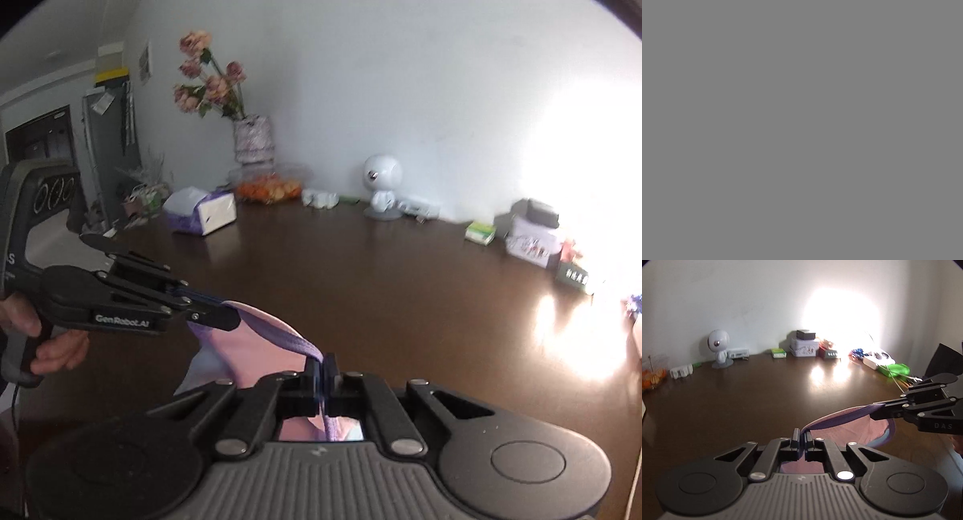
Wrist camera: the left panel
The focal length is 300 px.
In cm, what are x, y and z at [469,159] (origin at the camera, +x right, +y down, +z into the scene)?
(29.9, -26.0, 50.0)

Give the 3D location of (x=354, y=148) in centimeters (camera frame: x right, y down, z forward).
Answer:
(9.0, -35.8, 69.4)

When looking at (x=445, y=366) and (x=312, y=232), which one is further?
(x=312, y=232)

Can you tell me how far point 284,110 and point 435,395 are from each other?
3.096ft

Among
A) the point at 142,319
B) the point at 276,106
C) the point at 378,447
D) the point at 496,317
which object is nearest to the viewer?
the point at 378,447

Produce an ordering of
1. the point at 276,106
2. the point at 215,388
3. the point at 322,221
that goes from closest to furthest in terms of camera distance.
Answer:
the point at 215,388, the point at 322,221, the point at 276,106

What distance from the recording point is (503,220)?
0.502m

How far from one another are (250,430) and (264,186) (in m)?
0.781

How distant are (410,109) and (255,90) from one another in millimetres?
594

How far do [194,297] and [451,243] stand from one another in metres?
0.448

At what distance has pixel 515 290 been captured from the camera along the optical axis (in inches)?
13.81

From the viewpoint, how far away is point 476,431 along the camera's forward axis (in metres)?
0.056

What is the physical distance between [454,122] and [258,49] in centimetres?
71.5

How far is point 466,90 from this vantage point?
1.413 feet

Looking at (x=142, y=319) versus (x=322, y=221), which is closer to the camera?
(x=142, y=319)

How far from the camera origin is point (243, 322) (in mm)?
191

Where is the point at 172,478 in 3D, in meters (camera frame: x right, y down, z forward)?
(-0.028, 0.035, 0.043)

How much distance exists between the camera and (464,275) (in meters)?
0.398

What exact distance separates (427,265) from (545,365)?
9.20 inches

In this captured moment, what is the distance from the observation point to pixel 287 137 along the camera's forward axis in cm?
84.4

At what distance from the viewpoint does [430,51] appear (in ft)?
1.414

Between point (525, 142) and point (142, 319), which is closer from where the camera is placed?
point (142, 319)

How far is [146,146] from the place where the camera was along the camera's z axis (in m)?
2.259
